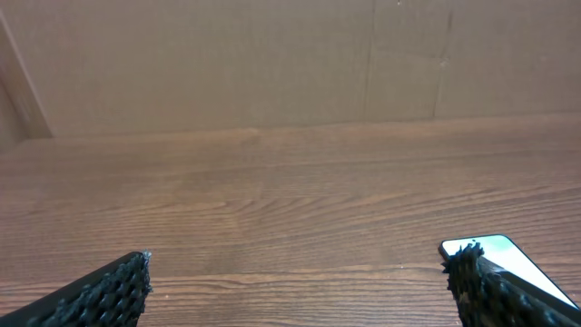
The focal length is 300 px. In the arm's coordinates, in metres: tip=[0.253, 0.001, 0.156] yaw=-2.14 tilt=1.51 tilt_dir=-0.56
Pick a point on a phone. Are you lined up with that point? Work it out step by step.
Phone: pixel (531, 273)
Where the gripper would land, going straight down: below the image
Offset right in the image ≈ 0.218 m
Offset up in the image ≈ 0.121 m
Image right, in the arm's axes = (cos(yaw), sin(yaw)) = (cos(-2.14), sin(-2.14)) = (-0.539, -0.842)
Image up, in the arm's axes = (-sin(yaw), cos(yaw)) = (0.842, -0.539)
Move = offset right × image right + offset up × image up = 0.218 × (-0.539, -0.842) + 0.121 × (0.842, -0.539) = (-0.016, -0.249) m
New position = tip + move = (0.253, 0.001) + (-0.016, -0.249) = (0.237, -0.248) m
Distance to move = √((-0.016)² + (-0.249)²) = 0.250 m
Lined up (within 0.02 m)? 0.250 ≥ 0.02, so no
